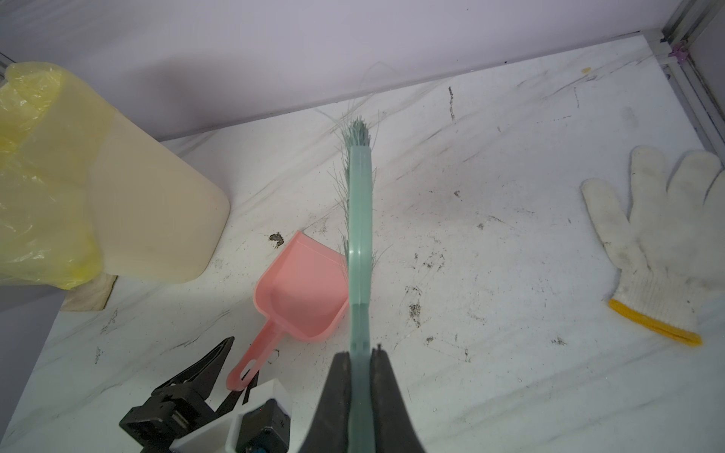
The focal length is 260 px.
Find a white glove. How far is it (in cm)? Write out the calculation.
Pixel: (655, 238)
Edges: (653, 148), (653, 330)
Span in pixels = 330 - 148 = 182 px
True span ≈ 20.7 cm
Distance from the camera = focal length × true span / span in pixels = 260 × 20.7 / 182 = 29.6 cm
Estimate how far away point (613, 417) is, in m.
0.247
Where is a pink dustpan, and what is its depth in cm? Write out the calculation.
Pixel: (300, 291)
Edges: (254, 305), (318, 340)
Span in pixels = √((318 - 254)² + (340 - 305)²) = 73 px
True span ≈ 10.9 cm
Distance from the camera = focal length × true span / span in pixels = 260 × 10.9 / 73 = 38.8 cm
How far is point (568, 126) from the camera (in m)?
0.364
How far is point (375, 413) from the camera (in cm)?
7.0
